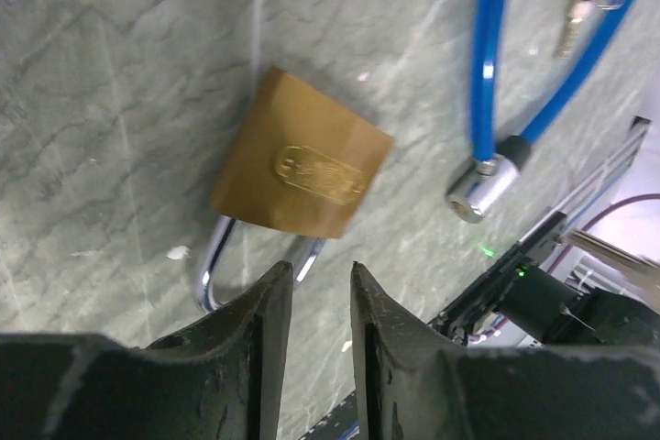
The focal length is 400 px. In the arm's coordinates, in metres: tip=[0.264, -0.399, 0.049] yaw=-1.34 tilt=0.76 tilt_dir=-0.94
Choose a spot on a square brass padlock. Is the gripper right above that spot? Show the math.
Square brass padlock: pixel (310, 151)
Spot straight below the gripper: (273, 229)
Gap right in the picture ≈ 0.006 m
Gap up in the picture ≈ 0.041 m
Picture right, in the arm's axes = (cos(yaw), sin(yaw)) = (cos(-1.34), sin(-1.34)) = (0.229, -0.973)
Picture up, in the arm's axes = (-sin(yaw), cos(yaw)) = (0.973, 0.229)
Move = gap right × picture right + gap up × picture up = 0.006 × (0.229, -0.973) + 0.041 × (0.973, 0.229) = (0.041, 0.004) m
Goal = tip + move = (0.264, -0.399) + (0.041, 0.004) = (0.305, -0.395) m
Length of the move = √(0.041² + 0.004²) = 0.041 m
Lined up (within 0.02 m)? 0.041 ≥ 0.02, so no
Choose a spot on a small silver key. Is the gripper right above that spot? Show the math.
Small silver key: pixel (571, 31)
Spot straight below the gripper: (273, 229)
Gap right in the picture ≈ 0.215 m
Gap up in the picture ≈ 0.058 m
Picture right, in the arm's axes = (cos(yaw), sin(yaw)) = (cos(-1.34), sin(-1.34)) = (0.229, -0.973)
Picture up, in the arm's axes = (-sin(yaw), cos(yaw)) = (0.973, 0.229)
Move = gap right × picture right + gap up × picture up = 0.215 × (0.229, -0.973) + 0.058 × (0.973, 0.229) = (0.106, -0.196) m
Goal = tip + move = (0.264, -0.399) + (0.106, -0.196) = (0.370, -0.595) m
Length of the move = √(0.106² + (-0.196)²) = 0.223 m
Lined up (within 0.02 m)? 0.223 ≥ 0.02, so no
